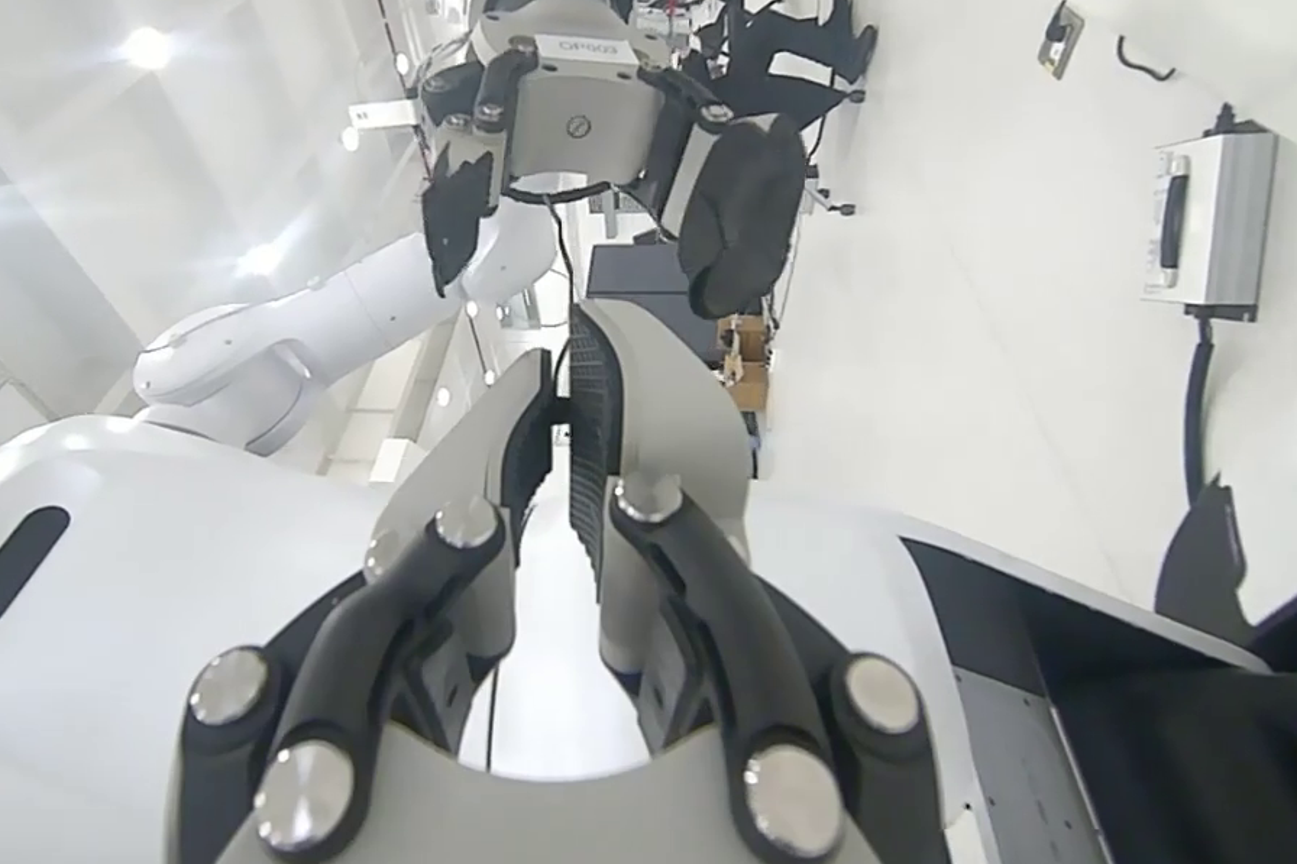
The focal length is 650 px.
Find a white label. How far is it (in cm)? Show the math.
Pixel: (558, 47)
Opposite edges: (537, 49), (633, 51)
Size in pixels = sqrt((633 - 537)**2 + (51 - 49)**2) = 96 px
Actual size ~ 3.4 cm
Depth = focal length * actual size / size in pixels = 650 * 3.4 / 96 = 23.0 cm
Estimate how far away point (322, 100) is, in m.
6.662
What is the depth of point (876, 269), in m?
2.492
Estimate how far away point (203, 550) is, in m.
0.353
